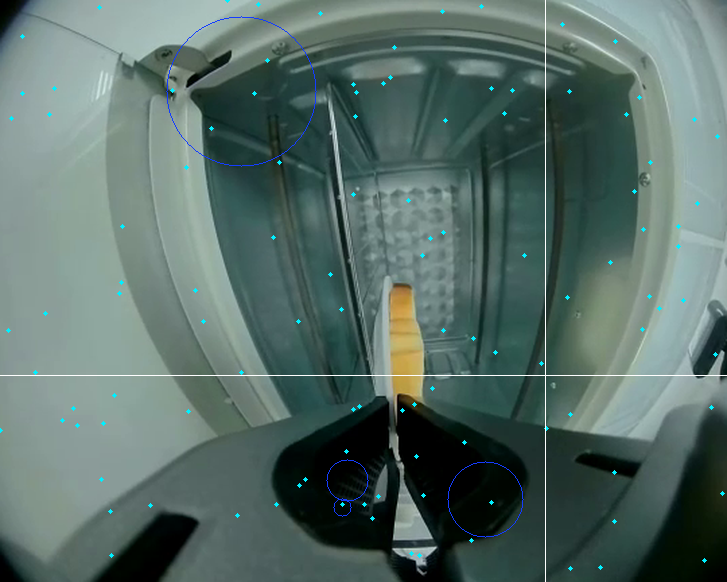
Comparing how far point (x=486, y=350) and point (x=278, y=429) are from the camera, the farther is point (x=486, y=350).
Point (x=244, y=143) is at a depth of 11.2 centimetres.
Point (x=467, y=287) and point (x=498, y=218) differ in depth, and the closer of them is point (x=498, y=218).
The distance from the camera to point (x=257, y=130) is 11.1 centimetres.
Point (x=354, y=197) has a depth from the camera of 28.9 centimetres.
